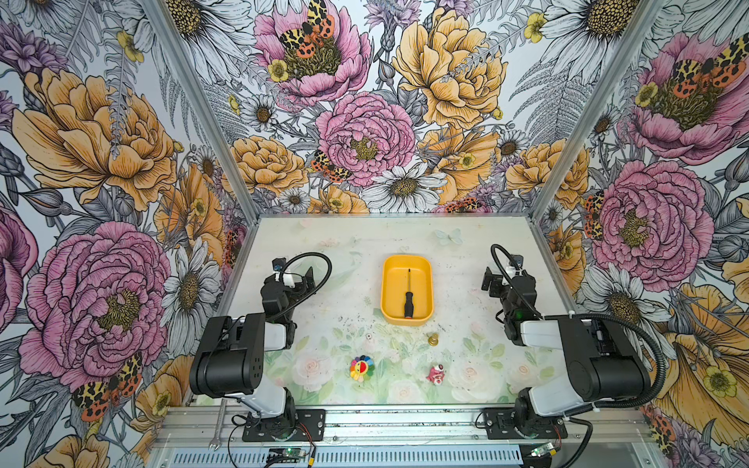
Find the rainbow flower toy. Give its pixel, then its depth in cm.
(362, 367), 83.5 cm
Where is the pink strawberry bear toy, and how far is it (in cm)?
(436, 374), 79.4 cm
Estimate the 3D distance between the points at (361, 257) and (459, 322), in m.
0.42
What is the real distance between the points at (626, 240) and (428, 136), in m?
0.66
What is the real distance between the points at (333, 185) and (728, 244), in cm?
107.7
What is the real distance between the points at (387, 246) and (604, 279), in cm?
70.9
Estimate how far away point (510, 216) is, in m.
1.26
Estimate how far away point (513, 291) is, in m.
0.74
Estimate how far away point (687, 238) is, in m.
0.66
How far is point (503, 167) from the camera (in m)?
1.11
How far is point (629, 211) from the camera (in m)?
0.81
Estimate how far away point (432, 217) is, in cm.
126.5
